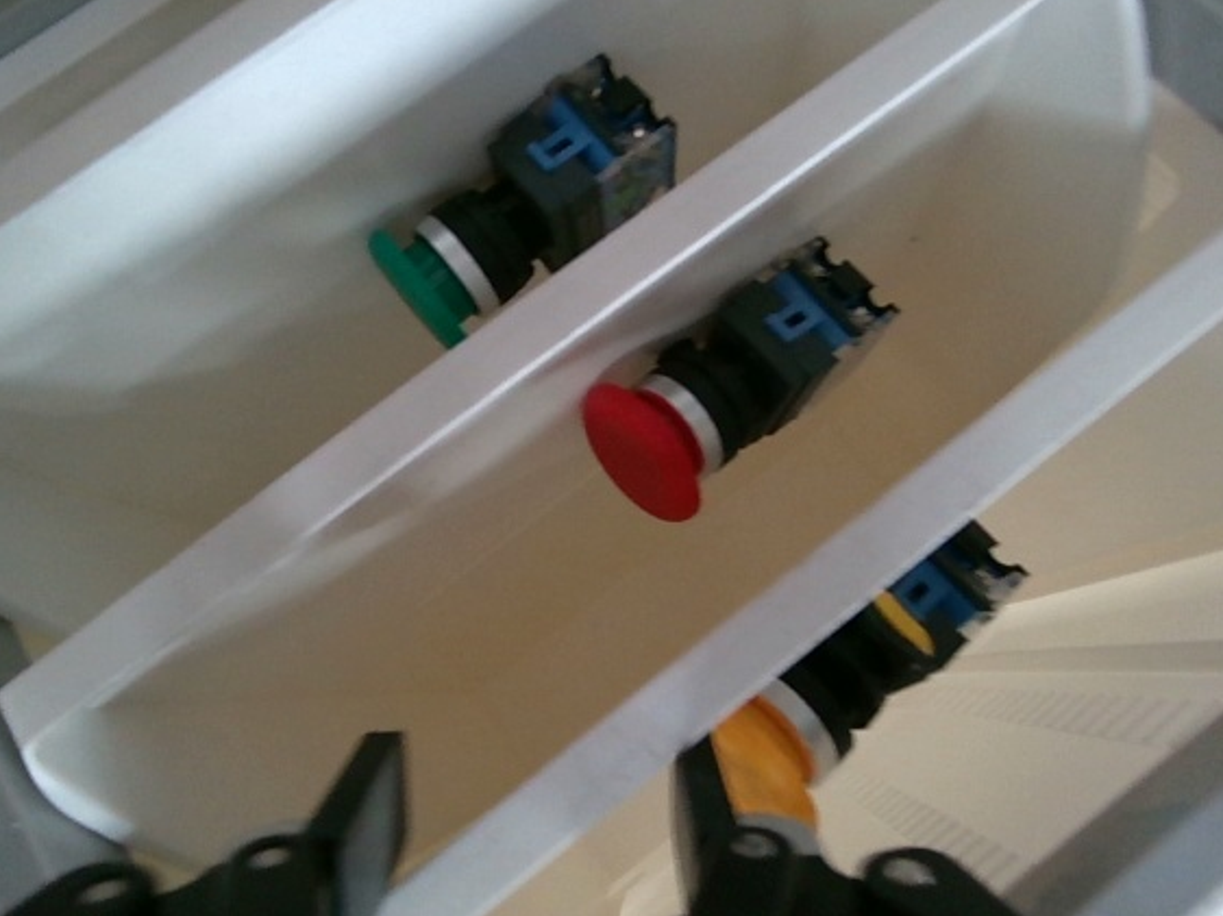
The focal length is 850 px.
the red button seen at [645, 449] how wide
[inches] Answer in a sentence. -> The physical width of the red button seen at [645, 449] comes out to 1.4 in.
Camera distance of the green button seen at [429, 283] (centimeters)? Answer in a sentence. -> The green button seen at [429, 283] is at a depth of 20.4 cm.
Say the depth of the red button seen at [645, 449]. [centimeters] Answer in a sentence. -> From the viewpoint of this photo, the red button seen at [645, 449] is 19.0 cm away.
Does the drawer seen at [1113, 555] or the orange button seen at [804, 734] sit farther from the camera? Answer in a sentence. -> In this photo, of the drawer seen at [1113, 555] and the orange button seen at [804, 734], the more distant one is the drawer.
